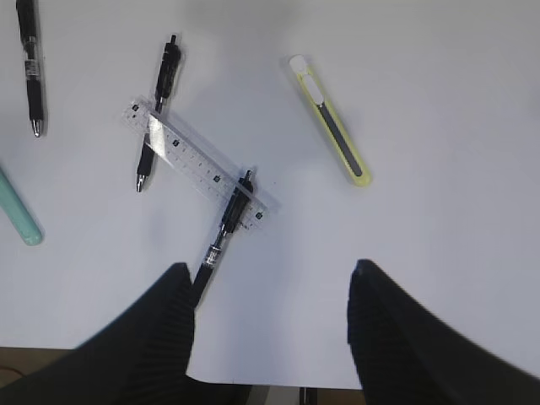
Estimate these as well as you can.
Q: How much further along its pointing direction must the tool tip go to reach the level of the pen at 35,75?
A: Approximately 30.9 cm.
Q: How much further along its pointing direction must the tool tip go to reach the level of the ruler?
A: Approximately 25.7 cm.
Q: How much further along its pointing direction must the tool tip go to reach the level of the slim yellow utility knife?
A: Approximately 25.5 cm.
Q: What's the sideways correction so the jaws line up with the ruler?
A: From here, 7.6 cm left.
